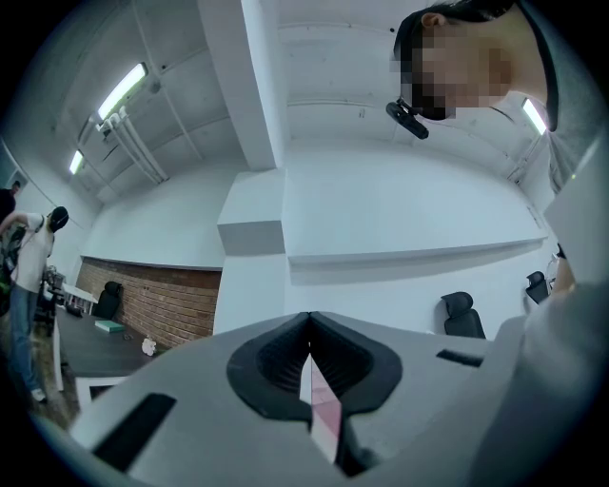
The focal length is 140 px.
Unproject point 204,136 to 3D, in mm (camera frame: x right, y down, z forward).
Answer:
(-1432, -1488, 1503)

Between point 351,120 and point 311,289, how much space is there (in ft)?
6.53

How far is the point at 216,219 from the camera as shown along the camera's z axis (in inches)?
44.50

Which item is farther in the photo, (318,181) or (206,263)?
(318,181)

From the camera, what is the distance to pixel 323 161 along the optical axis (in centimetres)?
136.6

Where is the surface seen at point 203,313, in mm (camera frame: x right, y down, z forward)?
(-773, 543, 883)

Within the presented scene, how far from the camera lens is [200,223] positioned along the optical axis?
113.0 centimetres

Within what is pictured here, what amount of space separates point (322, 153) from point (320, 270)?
1277mm

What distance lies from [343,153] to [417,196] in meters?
0.89

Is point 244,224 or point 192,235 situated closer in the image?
point 244,224

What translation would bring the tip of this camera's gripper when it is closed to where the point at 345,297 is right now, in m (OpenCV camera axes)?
(0.252, 0.307, 0.766)

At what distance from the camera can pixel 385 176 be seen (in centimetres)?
120.5

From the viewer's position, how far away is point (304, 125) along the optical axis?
60.51 inches

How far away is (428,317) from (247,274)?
1230mm

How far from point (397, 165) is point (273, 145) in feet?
4.21

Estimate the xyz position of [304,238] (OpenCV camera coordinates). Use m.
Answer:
(-0.005, -0.022, 0.928)

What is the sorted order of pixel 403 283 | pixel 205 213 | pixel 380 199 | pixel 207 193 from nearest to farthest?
pixel 403 283, pixel 380 199, pixel 205 213, pixel 207 193

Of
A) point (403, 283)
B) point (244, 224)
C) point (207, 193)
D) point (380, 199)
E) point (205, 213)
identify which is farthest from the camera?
point (207, 193)

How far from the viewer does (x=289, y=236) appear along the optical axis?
0.92 m

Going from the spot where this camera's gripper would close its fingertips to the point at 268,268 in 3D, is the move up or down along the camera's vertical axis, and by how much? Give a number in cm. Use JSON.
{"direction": "down", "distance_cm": 10.5}

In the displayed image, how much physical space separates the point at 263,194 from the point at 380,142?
1.79 m

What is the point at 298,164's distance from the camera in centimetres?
136.8

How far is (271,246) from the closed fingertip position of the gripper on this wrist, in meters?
0.76

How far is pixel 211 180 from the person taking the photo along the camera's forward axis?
57.04 inches

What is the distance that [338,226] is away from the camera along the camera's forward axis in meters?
0.95

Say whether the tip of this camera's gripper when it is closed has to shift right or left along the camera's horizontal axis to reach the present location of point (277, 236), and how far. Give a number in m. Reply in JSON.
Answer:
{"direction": "left", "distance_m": 0.171}

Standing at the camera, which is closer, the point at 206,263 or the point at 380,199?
the point at 206,263
